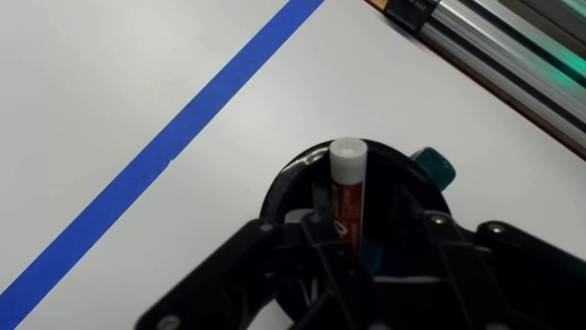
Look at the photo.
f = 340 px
Measured in 3D, the distance from point (279, 80) to the marker at (349, 206) is 14.8cm.
From where the picture was taken, the marker at (349, 206) is about 18.1cm away.
Point (570, 214) is at a depth of 28.1cm.
The real-world distance between point (335, 108) and point (165, 155) is approximately 14.3cm.
The z-distance from the camera to point (268, 106) is 27.9cm.
For point (284, 232) versus point (165, 155), the deeper object is point (165, 155).
